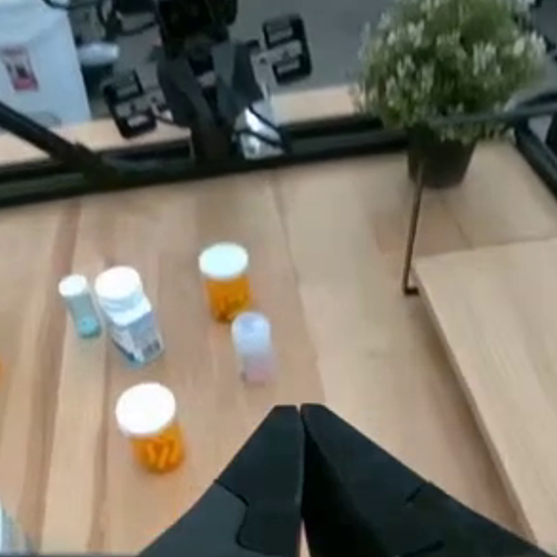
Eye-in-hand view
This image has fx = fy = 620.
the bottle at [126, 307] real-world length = 3.6 inches
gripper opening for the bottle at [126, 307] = 1.5 inches
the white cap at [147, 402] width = 1.7 inches
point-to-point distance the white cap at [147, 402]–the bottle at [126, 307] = 4.0 inches
